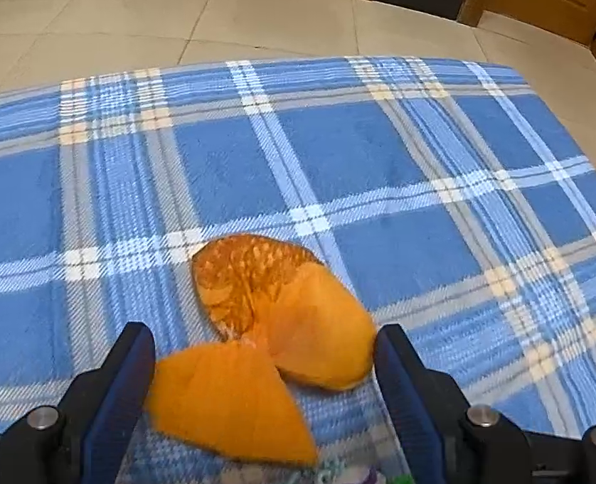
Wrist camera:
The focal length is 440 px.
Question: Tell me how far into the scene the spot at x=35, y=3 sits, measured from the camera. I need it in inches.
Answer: 47.0

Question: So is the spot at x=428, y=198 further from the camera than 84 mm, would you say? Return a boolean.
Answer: True

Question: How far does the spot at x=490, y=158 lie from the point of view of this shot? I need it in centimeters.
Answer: 20.6

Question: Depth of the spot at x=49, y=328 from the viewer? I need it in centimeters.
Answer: 12.6

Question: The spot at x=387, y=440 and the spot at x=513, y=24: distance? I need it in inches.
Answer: 80.4

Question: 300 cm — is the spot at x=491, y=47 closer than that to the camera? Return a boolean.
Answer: True

